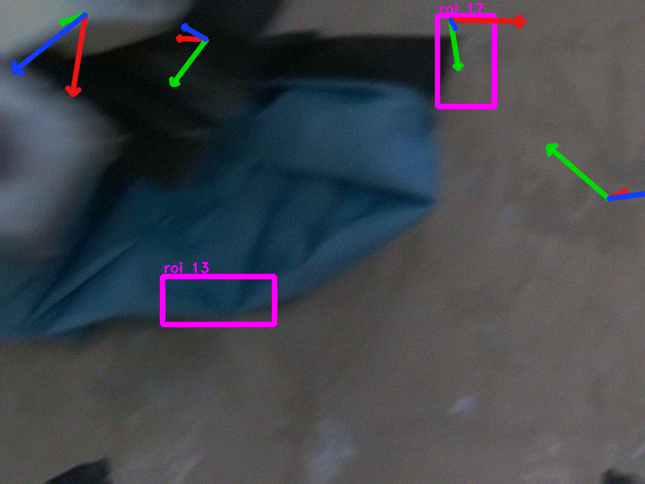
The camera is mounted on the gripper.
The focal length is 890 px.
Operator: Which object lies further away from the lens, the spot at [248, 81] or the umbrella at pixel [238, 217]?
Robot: umbrella at pixel [238, 217]
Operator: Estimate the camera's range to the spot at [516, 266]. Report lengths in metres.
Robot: 0.310
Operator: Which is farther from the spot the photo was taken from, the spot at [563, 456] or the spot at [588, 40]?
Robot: spot at [588, 40]
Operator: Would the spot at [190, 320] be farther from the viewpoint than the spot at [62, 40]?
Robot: Yes
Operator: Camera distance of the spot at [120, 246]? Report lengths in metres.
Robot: 0.263
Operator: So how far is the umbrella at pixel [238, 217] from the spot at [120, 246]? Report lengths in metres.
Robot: 0.039
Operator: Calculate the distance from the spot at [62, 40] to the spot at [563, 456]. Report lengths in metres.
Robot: 0.210
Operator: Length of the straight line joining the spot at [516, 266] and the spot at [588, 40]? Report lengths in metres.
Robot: 0.115
